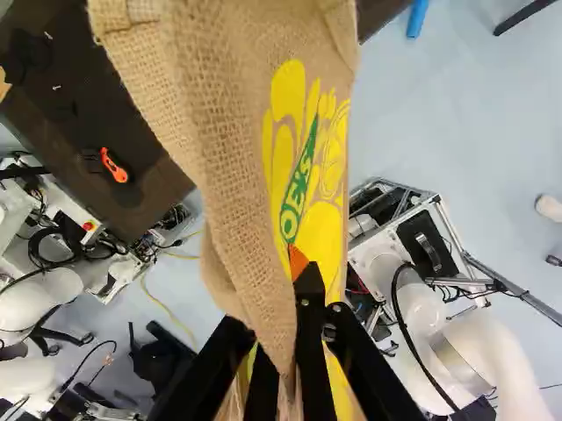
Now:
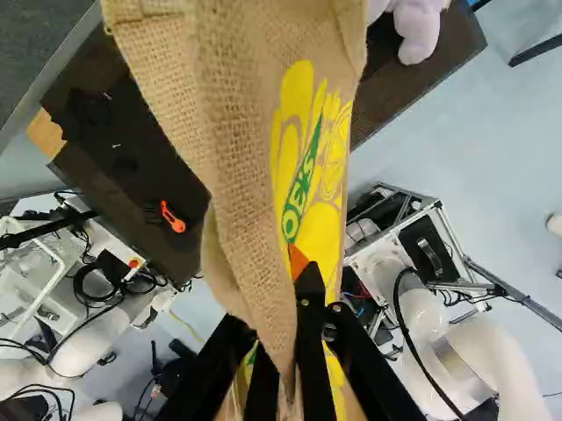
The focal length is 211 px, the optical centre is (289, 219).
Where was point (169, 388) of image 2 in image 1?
[145, 369]
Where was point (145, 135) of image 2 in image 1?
[84, 75]
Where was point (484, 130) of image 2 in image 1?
[468, 103]
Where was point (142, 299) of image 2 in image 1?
[100, 265]
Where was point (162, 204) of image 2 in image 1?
[102, 151]
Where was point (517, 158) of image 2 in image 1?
[504, 134]
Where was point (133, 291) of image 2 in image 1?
[91, 257]
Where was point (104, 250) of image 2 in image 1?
[60, 211]
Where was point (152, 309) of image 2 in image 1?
[110, 276]
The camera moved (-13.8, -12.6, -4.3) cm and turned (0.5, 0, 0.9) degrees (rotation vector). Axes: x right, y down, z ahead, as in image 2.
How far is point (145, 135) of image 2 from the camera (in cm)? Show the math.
Same point in image 1: (84, 75)
Lens distortion: too large to triangulate
Depth by eye ~ 55.2 cm
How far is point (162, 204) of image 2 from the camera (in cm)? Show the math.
Same point in image 1: (102, 151)
Lens distortion: small
Without the rotation = (102, 151) rotated by (-0.5, 0, -0.9) degrees = (101, 156)
Shift in x = 101 - 162 = -61 px
Pixels from centre = 101 - 289 = -188 px
Depth = (focal length * move right - pixels from centre * move ahead) / shift = (211 * (-13.8) - (-188) * (-4.3)) / (-61) = (-2911.8 - 808.4) / (-61) = -3720.2 / (-61) = 61.0 cm
